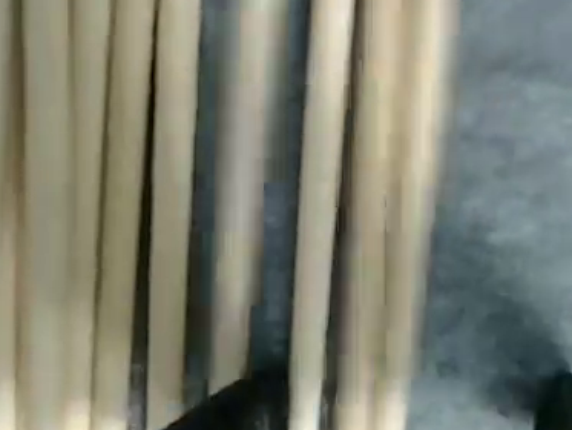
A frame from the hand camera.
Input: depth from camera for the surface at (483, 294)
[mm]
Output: approximately 110 millimeters
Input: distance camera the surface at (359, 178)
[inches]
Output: approximately 4.2 inches
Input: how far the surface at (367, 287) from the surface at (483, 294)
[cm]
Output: approximately 1.9 centimeters
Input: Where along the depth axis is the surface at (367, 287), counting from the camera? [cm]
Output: approximately 10.9 centimeters
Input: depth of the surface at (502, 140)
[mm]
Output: approximately 103 millimeters
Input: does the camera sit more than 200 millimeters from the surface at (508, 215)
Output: nope
